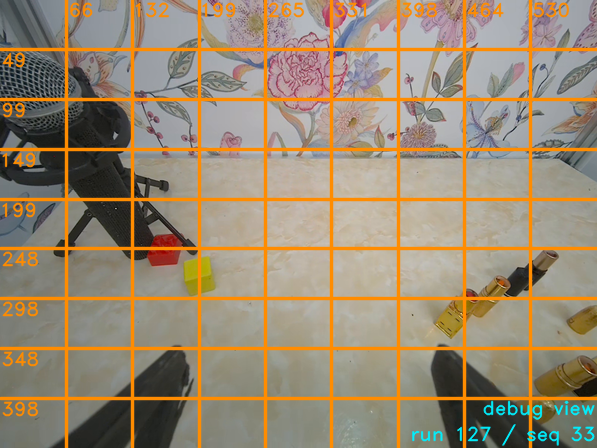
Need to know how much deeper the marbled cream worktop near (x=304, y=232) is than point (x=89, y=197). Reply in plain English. The gap is 15.0 centimetres.
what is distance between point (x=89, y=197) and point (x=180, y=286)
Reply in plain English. Approximately 13.2 centimetres.
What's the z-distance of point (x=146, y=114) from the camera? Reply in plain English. Roughly 52.4 centimetres from the viewpoint.
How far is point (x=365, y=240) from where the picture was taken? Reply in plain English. 39.7 centimetres, roughly.
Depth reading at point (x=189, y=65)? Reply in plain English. Close to 47.4 centimetres.
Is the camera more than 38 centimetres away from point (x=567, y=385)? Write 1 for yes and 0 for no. 0
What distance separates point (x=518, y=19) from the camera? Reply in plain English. About 46.5 centimetres from the camera.
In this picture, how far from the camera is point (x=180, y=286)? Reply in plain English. 32.3 centimetres from the camera.
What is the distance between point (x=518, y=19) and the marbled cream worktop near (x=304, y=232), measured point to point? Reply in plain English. Around 58.0 centimetres, point to point.
